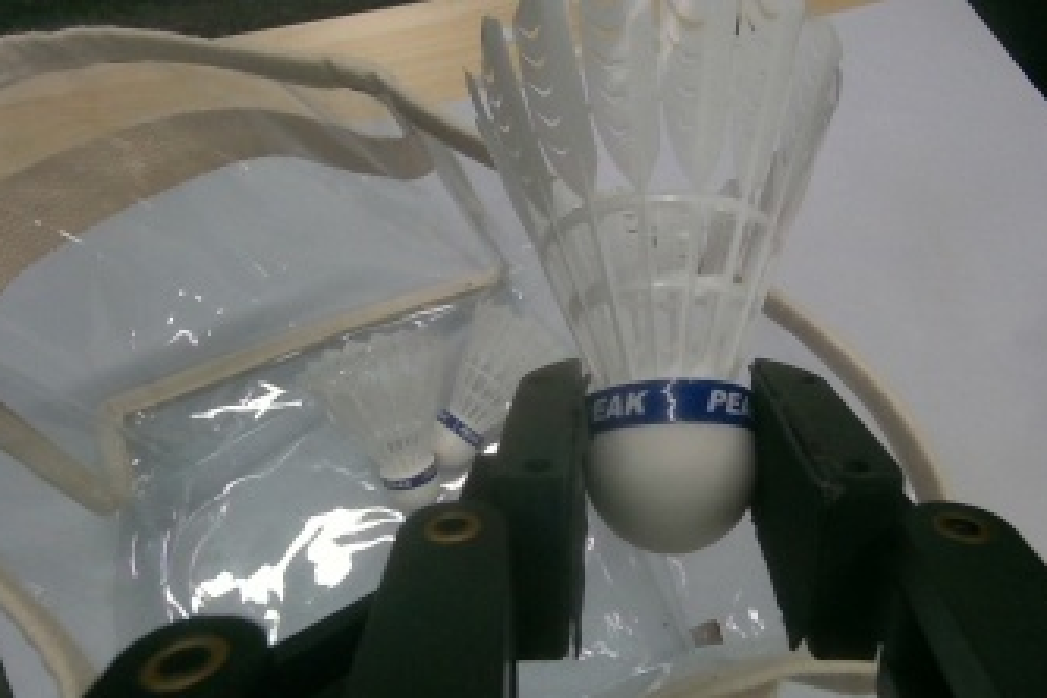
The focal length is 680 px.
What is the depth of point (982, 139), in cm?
55.5
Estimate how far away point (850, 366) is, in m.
0.170
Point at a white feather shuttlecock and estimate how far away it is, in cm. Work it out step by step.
Position in the image: (510, 344)
Edges: (435, 428), (530, 319)
Size in pixels = √((530 − 435)² + (428 − 319)²) = 145 px
Actual size ≈ 7.0 cm
Depth = focal length × actual size / size in pixels = 680 × 7.0 / 145 = 32.8 cm
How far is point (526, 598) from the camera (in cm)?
7.8
